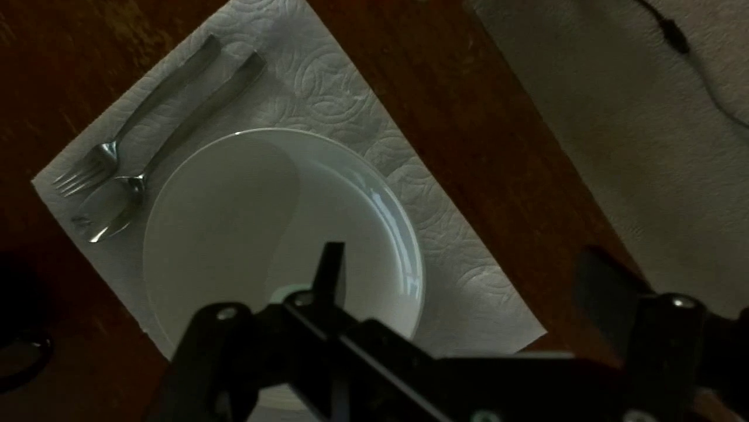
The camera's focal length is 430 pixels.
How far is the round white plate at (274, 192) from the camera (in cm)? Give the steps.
Physical size: about 20.7 cm
Edge pixels: (145, 239), (413, 231)
Apparent size = sqrt((413 - 145)^2 + (239 - 231)^2) = 268 px
Distance from the camera = focal length * physical size / apparent size = 430 * 20.7 / 268 = 33.2 cm
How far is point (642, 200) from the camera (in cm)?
102.9
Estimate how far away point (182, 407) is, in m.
0.079
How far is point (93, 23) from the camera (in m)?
0.342
